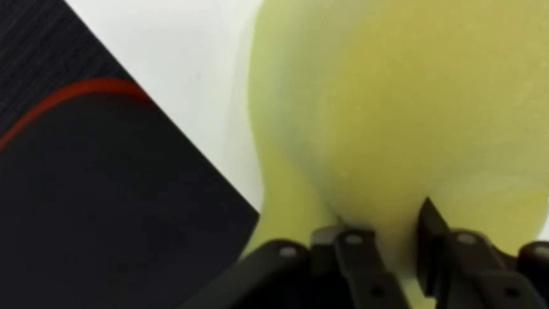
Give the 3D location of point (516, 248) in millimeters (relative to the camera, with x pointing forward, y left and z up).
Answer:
(156, -84, -33)

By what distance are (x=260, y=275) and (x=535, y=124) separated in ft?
0.308

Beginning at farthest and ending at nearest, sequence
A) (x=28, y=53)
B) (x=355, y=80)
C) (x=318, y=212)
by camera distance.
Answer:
(x=28, y=53) > (x=318, y=212) > (x=355, y=80)

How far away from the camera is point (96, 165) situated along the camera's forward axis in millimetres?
501

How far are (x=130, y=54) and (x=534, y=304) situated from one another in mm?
158

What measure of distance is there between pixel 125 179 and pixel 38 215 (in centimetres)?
9.6

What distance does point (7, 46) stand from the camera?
2.807 feet

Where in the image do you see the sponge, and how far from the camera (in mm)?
(465,77), 129 mm

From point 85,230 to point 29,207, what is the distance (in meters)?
0.060

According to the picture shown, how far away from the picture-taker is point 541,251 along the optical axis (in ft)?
0.377

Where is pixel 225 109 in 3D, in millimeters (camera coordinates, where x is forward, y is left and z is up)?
(199, 21, 19)

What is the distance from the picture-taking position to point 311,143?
0.437 feet

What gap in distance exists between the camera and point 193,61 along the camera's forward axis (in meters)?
0.190

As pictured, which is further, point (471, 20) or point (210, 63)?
point (210, 63)

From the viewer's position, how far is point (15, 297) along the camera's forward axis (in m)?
0.523

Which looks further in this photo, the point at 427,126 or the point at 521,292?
the point at 427,126

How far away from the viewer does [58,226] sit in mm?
512

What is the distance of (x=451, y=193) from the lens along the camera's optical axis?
14.2cm
